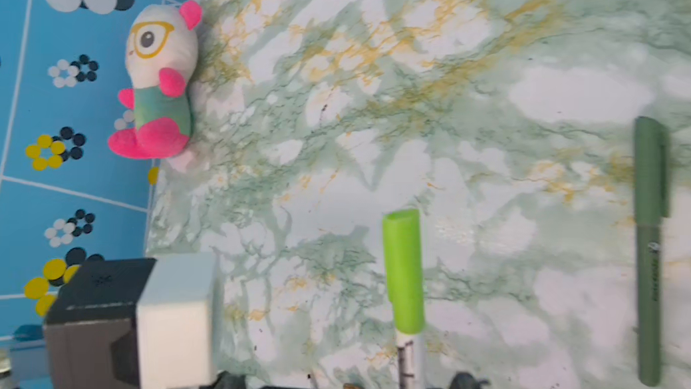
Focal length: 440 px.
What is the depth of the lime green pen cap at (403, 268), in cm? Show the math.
True size ≈ 4.2 cm
Opposite edges: (400, 210), (407, 333)
Size in the image = sqrt((407 - 400)^2 + (333 - 210)^2) = 123 px
Distance from the camera = focal length * true size / size in the image = 440 * 4.2 / 123 = 15.0 cm
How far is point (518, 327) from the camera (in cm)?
29.3
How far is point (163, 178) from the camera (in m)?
0.63
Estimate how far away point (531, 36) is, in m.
0.32
